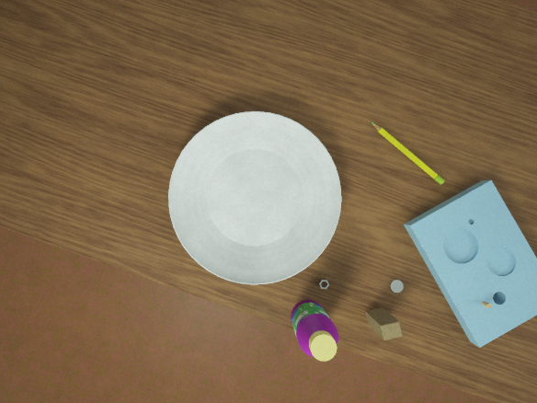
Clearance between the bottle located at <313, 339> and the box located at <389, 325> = 58 millimeters
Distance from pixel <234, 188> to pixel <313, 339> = 228 millimeters
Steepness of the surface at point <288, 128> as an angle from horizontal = 34 deg
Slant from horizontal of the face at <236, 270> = 33 deg
